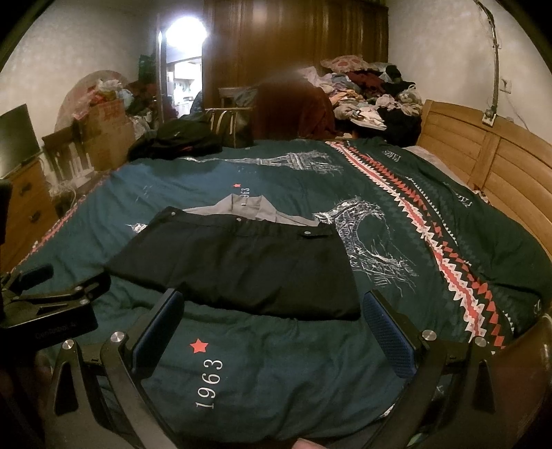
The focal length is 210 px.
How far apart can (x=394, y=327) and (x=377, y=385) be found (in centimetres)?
27.7

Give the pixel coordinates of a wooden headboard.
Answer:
[483,166]

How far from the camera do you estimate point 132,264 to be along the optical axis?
1.282ft

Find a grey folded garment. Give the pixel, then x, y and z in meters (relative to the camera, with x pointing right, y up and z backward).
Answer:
[241,209], at (-0.098, 0.066, -0.620)

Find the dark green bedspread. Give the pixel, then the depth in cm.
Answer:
[276,373], 27.2 cm

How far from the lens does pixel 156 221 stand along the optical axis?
535 millimetres

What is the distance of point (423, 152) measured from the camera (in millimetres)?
1040

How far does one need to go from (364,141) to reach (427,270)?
1.164 m

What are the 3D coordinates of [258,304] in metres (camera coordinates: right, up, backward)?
(-0.028, -0.125, -0.354)

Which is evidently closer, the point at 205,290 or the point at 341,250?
the point at 205,290

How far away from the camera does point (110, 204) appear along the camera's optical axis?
0.593 metres

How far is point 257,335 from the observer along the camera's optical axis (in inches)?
12.79

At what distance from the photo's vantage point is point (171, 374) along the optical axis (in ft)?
0.823

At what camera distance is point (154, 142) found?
0.990 meters

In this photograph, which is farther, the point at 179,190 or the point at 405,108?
the point at 405,108

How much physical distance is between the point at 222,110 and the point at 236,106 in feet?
2.082

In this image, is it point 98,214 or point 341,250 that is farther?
point 98,214

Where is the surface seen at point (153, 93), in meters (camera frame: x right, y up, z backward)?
(-1.372, 1.569, -1.737)

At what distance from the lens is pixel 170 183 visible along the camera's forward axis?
75.2 centimetres

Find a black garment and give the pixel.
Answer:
[241,266]

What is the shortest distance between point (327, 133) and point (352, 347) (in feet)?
4.883
